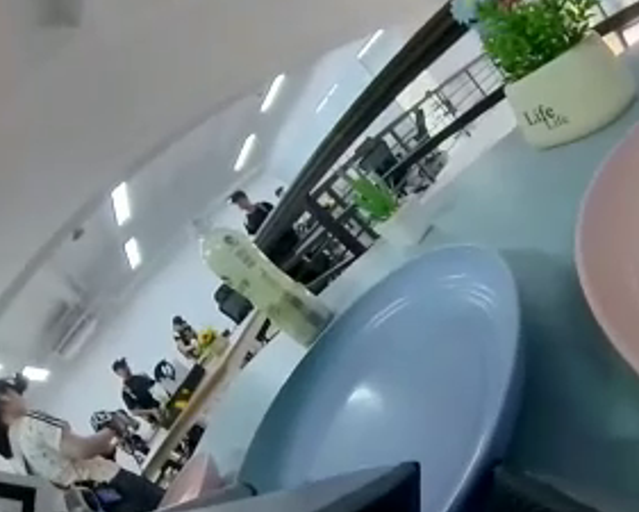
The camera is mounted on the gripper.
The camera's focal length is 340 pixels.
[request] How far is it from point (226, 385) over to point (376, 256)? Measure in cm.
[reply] 124.8
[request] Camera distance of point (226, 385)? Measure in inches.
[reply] 59.4
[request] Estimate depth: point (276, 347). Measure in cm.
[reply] 65.0
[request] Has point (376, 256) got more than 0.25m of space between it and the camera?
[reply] yes
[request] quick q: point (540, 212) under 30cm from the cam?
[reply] yes
